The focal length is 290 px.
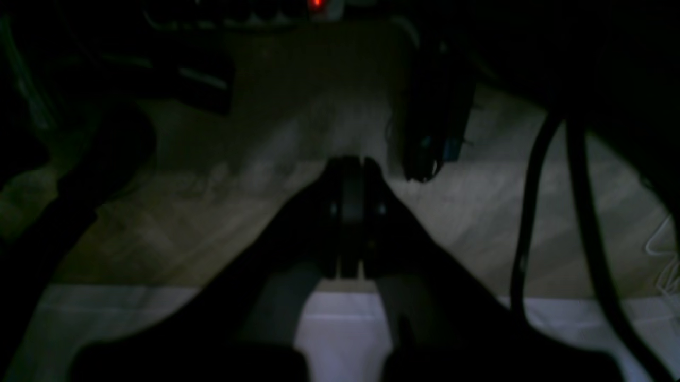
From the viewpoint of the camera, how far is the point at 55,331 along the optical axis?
1125 millimetres

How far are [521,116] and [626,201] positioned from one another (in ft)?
1.53

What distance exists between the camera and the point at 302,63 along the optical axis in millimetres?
571

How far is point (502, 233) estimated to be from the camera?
2.844 ft

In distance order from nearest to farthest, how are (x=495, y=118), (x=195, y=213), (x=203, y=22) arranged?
(x=203, y=22) < (x=495, y=118) < (x=195, y=213)

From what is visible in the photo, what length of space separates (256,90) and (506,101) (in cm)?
52.5

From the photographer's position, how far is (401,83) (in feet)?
1.93

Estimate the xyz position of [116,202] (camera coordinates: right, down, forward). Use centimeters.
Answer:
(-68.5, 2.5, 85.5)

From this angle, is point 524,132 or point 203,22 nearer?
point 203,22

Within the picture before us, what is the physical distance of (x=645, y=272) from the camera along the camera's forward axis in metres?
0.99

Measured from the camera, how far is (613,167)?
0.72 metres

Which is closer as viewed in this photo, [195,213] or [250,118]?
[250,118]

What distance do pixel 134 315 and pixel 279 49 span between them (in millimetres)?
1205

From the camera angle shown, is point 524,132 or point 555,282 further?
point 555,282

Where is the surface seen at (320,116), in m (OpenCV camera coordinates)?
(-0.057, -0.172, 0.646)

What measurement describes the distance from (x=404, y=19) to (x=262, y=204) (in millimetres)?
586

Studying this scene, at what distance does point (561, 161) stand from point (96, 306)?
5.481ft

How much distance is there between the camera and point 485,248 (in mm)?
914

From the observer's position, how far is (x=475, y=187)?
0.76 m

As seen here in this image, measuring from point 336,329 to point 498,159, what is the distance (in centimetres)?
75.6

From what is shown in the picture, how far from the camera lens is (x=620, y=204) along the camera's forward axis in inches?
31.15

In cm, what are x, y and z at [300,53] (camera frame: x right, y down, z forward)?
(-8.7, -27.3, 55.8)

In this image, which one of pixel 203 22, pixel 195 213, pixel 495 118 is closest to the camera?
pixel 203 22
